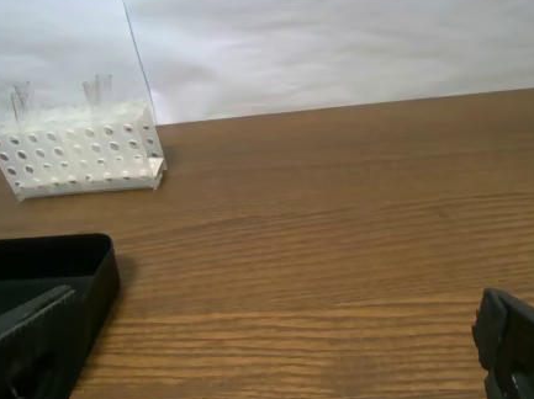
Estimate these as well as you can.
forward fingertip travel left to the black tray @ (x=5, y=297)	7 in
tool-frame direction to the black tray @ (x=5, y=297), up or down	down
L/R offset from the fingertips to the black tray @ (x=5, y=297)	10 in left
